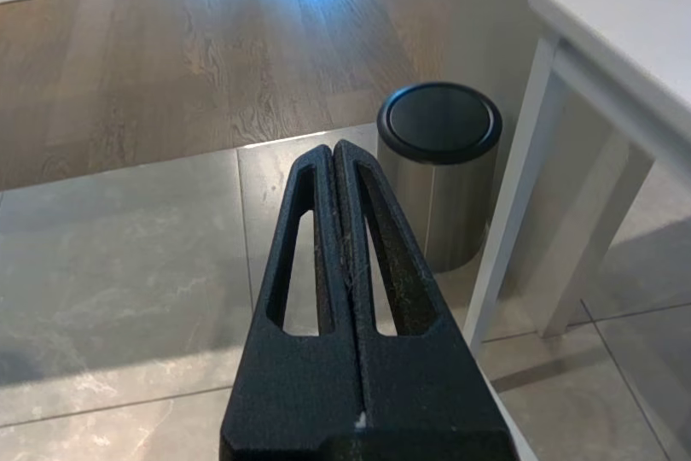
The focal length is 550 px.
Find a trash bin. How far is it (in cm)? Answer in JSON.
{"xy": [441, 123], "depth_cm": 92.5}
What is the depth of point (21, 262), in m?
1.207
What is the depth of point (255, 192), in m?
1.263
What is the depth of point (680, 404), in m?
0.877
